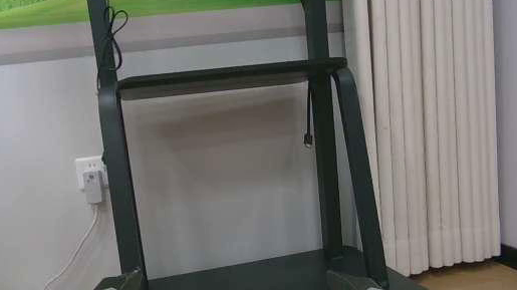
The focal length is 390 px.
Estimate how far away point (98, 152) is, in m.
1.04
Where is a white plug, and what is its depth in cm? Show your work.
Location: (92, 178)
Edge pixels: (91, 171), (96, 203)
Apparent span = √((96 - 91)² + (203 - 171)²) = 32 px
Real span ≈ 8.4 cm
Distance from the camera = focal length · real span / apparent span = 390 · 8.4 / 32 = 102.4 cm
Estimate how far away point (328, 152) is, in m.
1.02
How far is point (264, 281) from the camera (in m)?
0.98
